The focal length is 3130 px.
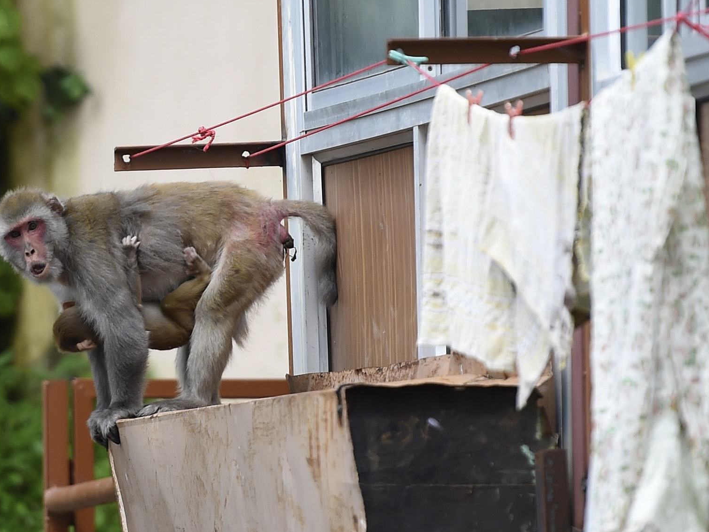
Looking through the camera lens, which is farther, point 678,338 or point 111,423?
point 111,423

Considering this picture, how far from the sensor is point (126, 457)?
42.2ft

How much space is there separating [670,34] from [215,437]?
3997 mm

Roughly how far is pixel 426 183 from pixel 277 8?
16.9ft

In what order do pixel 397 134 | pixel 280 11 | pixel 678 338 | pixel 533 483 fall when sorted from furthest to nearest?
pixel 280 11
pixel 397 134
pixel 533 483
pixel 678 338

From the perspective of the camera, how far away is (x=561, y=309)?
8.35 metres

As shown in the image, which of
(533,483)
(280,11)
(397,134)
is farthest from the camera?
(280,11)

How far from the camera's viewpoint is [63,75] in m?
26.9

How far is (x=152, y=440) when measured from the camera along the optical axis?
12279mm

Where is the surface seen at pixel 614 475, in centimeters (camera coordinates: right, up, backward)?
(61, -49, -735)

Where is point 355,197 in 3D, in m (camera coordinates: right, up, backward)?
(0.00, 0.31, -14.03)

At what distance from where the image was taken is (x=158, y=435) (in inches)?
479

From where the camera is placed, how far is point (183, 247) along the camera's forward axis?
555 inches

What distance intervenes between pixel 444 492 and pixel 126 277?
4.33 m

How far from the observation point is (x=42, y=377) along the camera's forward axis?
2724 centimetres

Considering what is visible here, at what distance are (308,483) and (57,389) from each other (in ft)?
17.2

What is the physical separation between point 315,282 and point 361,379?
2.13 meters

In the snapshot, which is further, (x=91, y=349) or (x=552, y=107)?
(x=91, y=349)

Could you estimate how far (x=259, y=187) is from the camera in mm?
21706

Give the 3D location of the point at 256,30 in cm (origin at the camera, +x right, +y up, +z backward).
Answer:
(-69, 165, -2190)

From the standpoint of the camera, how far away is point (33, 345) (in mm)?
28205

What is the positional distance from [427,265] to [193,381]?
4.64 metres

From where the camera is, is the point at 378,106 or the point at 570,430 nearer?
the point at 570,430
